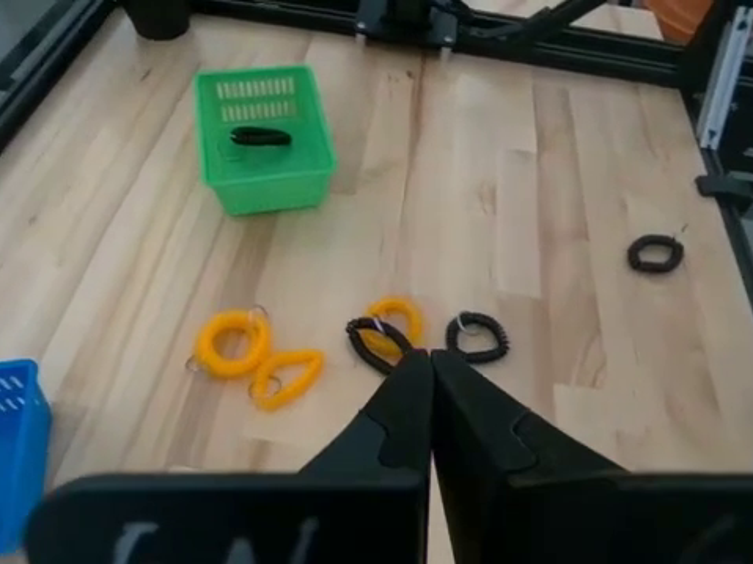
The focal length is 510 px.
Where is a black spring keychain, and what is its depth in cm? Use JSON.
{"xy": [469, 319], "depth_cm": 42.8}
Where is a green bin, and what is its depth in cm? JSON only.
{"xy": [274, 178], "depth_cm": 43.1}
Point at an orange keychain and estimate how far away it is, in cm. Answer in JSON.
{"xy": [392, 305], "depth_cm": 42.8}
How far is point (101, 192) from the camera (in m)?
0.47
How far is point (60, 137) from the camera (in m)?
0.51
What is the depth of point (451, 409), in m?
0.08
